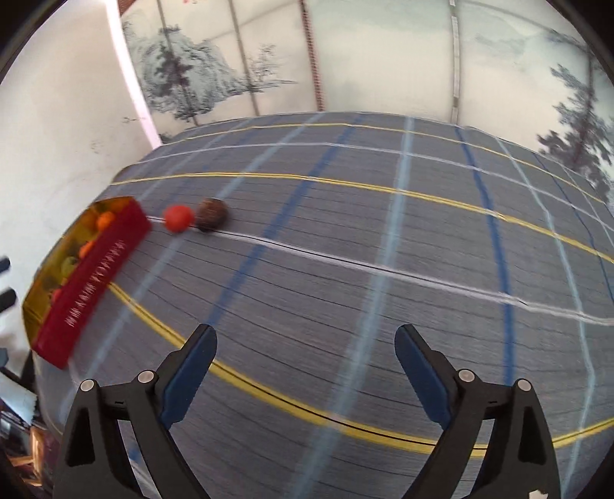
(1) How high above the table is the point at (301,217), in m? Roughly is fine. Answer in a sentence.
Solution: It's 0.00 m up.
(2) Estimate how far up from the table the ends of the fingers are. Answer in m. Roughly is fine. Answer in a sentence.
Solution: The tips are 0.02 m up.
